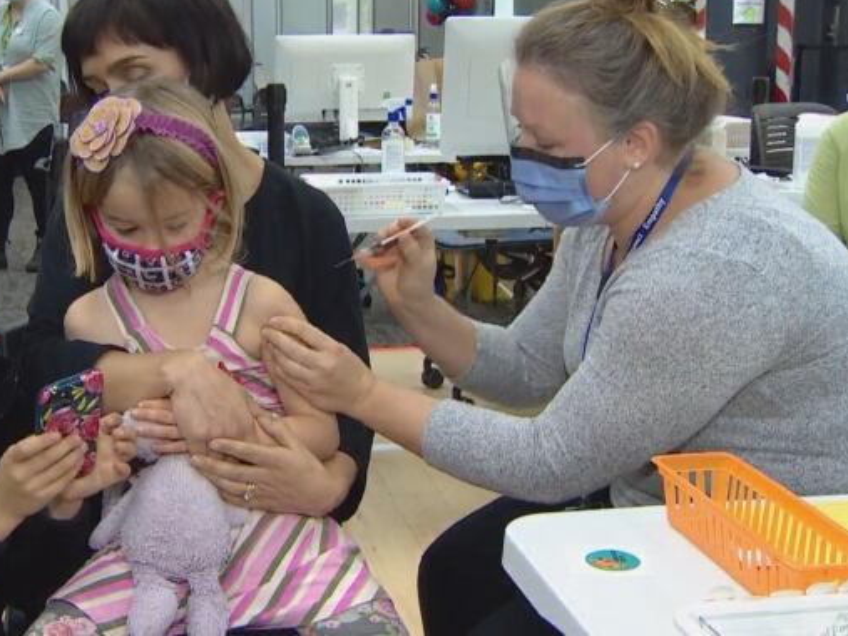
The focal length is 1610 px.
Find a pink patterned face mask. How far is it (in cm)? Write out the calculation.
Position in the image: (156, 258)
Opposite edges: (104, 255), (203, 258)
Apparent size = sqrt((203 - 104)^2 + (258 - 255)^2) = 99 px
Physical size ≈ 10.4 cm
Distance = focal length * physical size / apparent size = 1610 * 10.4 / 99 = 169.1 cm
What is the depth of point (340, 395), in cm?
174.2
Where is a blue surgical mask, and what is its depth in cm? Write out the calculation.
Position in the image: (559, 186)
Opposite edges: (512, 166), (609, 205)
Apparent size = sqrt((609 - 512)^2 + (205 - 166)^2) = 105 px
Physical size ≈ 11.9 cm
Distance = focal length * physical size / apparent size = 1610 * 11.9 / 105 = 182.5 cm
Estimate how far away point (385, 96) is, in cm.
458.4
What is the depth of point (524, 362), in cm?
209.8
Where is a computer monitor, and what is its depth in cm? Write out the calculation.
Position in the image: (477, 84)
Opposite edges: (470, 156), (482, 17)
Apparent size = sqrt((482 - 470)^2 + (156 - 17)^2) = 140 px
Physical size ≈ 33.9 cm
Distance = focal length * physical size / apparent size = 1610 * 33.9 / 140 = 389.9 cm
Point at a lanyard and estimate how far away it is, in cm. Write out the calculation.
Position in the image: (638, 238)
Opposite edges: (581, 357), (691, 149)
Apparent size = sqrt((691 - 581)^2 + (357 - 149)^2) = 235 px
Physical size ≈ 26.1 cm
Distance = focal length * physical size / apparent size = 1610 * 26.1 / 235 = 178.8 cm
